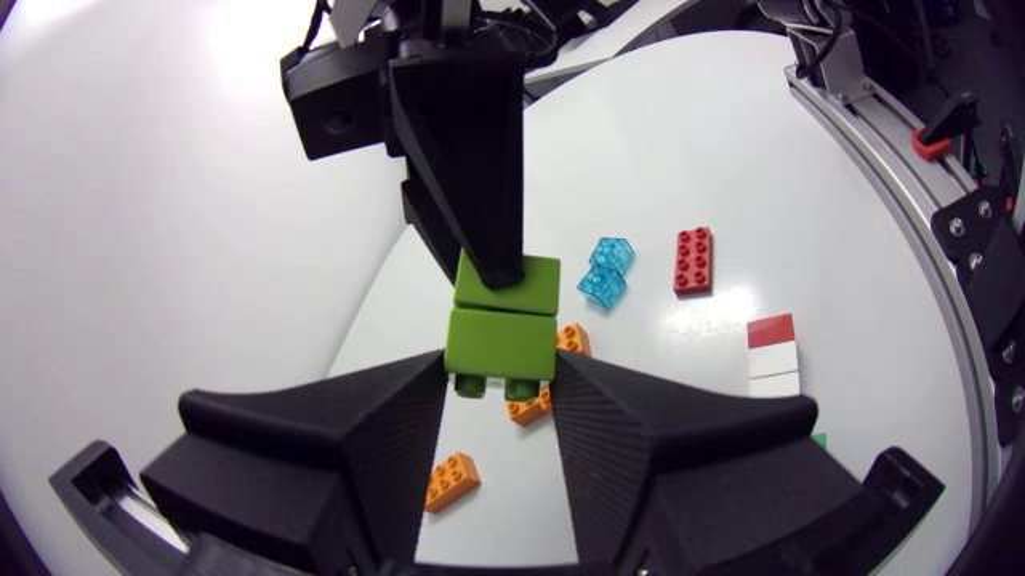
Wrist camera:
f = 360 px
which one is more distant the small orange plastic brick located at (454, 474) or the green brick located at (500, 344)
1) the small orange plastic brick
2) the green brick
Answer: 1
